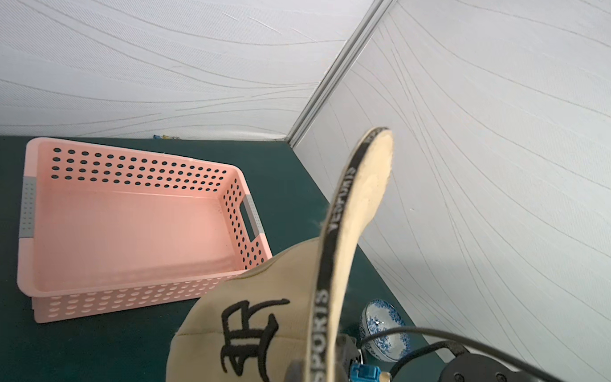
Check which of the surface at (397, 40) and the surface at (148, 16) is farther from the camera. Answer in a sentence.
Seen from the camera, of the surface at (397, 40) and the surface at (148, 16) the further one is the surface at (397, 40).

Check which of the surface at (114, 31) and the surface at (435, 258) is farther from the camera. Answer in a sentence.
Seen from the camera, of the surface at (114, 31) and the surface at (435, 258) the further one is the surface at (435, 258).

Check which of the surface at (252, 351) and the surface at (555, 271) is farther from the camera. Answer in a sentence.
Seen from the camera, of the surface at (252, 351) and the surface at (555, 271) the further one is the surface at (555, 271).

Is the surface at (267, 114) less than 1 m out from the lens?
yep

